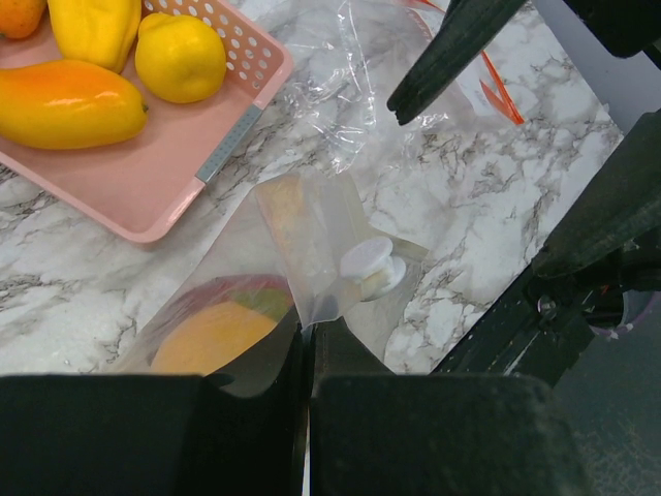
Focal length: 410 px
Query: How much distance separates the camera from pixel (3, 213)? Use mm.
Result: 322
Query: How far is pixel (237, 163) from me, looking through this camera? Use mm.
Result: 400
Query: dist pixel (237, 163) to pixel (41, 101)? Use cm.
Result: 16.1
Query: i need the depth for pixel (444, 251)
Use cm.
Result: 46.9
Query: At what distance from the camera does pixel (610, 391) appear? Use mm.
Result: 510
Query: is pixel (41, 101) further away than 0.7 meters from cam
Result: no
